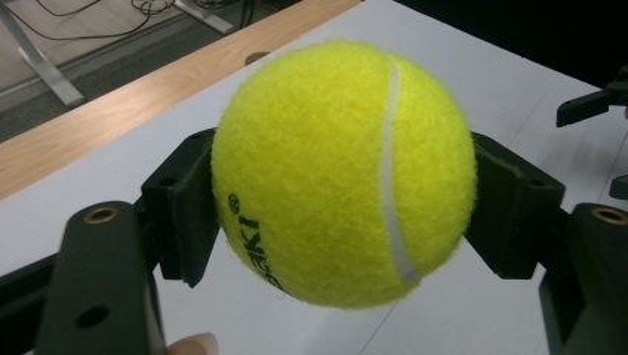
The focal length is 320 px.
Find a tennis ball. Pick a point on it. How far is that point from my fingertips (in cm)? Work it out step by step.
Where the fingertips would meet: at (328, 163), depth ≈ 10.8 cm
Tennis ball: at (342, 157), depth ≈ 5.0 cm
Forward = object depth - fingertip depth = 5.0 - 10.8 = -5.8 cm
Right of the fingertips ≈ 0.0 cm
Down from the fingertips ≈ 0.1 cm
Straight-line distance = √(forward² + right² + down²) = √((-5.8)² + 0.0² + 0.1²) = 5.8 cm
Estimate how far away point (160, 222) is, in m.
0.073
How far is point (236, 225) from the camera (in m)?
0.061
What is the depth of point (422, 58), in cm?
44.2
